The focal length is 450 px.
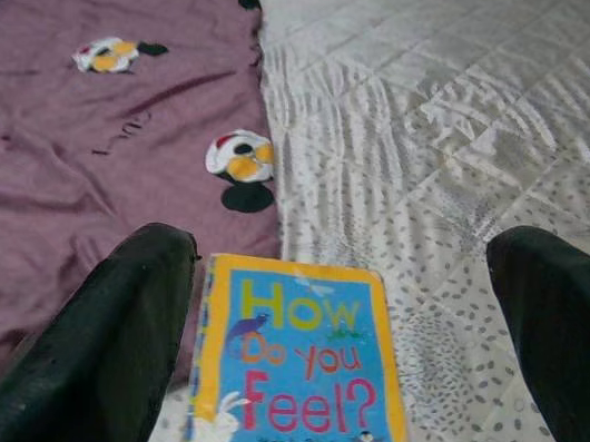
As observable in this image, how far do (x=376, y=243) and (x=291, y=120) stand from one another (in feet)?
0.76

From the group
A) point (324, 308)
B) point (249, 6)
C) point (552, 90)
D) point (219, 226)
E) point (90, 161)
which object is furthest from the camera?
point (249, 6)

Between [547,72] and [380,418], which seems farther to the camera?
[547,72]

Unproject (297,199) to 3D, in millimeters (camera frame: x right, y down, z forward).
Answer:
(4, -24, 522)

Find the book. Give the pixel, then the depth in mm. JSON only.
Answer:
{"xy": [298, 369], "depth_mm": 366}

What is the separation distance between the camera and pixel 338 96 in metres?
0.65

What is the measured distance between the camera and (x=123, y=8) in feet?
2.63

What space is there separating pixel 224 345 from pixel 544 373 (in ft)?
1.02

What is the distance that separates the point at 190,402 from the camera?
0.33 meters

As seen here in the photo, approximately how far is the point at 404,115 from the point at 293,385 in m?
0.41

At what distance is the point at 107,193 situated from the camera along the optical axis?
500 mm

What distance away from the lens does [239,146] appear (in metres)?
0.56

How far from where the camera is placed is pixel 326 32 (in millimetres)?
778

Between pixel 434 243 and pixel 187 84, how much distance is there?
38.8cm

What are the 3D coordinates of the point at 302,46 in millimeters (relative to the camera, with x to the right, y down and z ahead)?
(13, -289, 750)

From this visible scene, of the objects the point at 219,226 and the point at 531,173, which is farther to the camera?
the point at 531,173

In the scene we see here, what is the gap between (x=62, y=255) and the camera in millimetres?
393

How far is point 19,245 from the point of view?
1.480 feet
